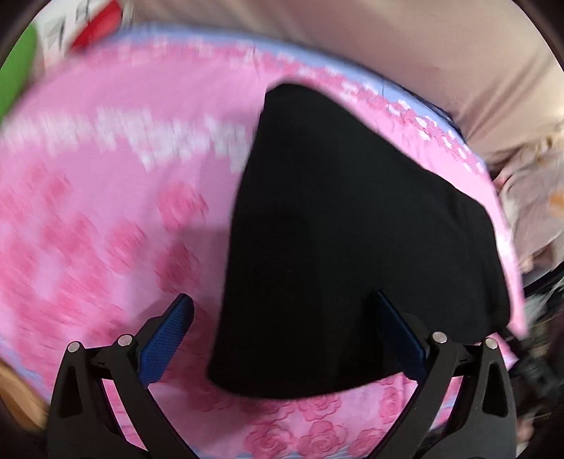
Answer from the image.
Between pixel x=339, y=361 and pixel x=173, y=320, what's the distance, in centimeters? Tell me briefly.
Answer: Pixel x=339, y=361 and pixel x=173, y=320 are 8.9 cm apart.
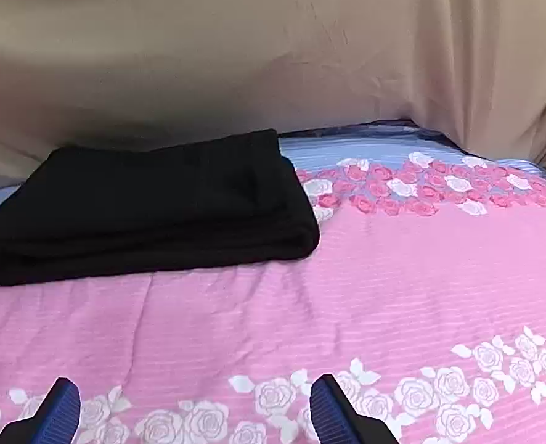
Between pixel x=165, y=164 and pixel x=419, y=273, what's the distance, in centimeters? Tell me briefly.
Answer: Pixel x=165, y=164 and pixel x=419, y=273 are 27.1 cm apart.
